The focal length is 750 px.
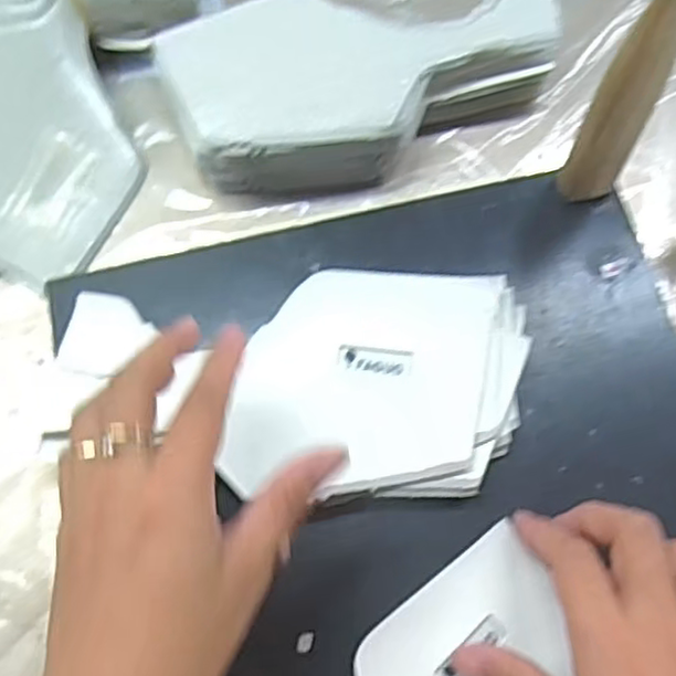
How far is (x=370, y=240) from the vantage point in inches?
15.63

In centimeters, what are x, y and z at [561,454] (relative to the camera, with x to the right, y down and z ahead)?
(10.7, 5.6, 34.9)

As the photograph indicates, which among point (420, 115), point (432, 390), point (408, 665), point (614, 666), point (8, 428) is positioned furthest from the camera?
point (420, 115)

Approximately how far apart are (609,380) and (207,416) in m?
0.205

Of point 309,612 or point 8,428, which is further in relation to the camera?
point 8,428

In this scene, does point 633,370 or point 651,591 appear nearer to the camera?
point 651,591

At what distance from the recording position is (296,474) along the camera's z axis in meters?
0.269

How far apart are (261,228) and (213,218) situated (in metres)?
0.027

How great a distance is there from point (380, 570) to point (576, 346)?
0.147m

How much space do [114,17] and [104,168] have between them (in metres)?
0.088

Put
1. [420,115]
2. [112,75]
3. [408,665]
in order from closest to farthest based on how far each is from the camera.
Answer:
1. [408,665]
2. [420,115]
3. [112,75]

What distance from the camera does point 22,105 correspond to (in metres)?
0.410

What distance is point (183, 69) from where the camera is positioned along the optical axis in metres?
0.404

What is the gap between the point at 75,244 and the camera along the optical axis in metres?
0.415

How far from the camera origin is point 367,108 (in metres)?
0.399

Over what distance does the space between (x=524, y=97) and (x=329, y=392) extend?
0.226 m

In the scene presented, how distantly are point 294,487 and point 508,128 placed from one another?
277 mm

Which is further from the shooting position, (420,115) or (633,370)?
(420,115)

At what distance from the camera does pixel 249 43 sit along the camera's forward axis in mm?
404

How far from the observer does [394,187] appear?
0.430 metres

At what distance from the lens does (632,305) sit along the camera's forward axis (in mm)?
377

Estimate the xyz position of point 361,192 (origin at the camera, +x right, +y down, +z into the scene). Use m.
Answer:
(0.014, -0.082, 0.429)

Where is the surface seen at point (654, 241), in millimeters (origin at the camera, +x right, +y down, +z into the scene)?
(177, -54, 414)
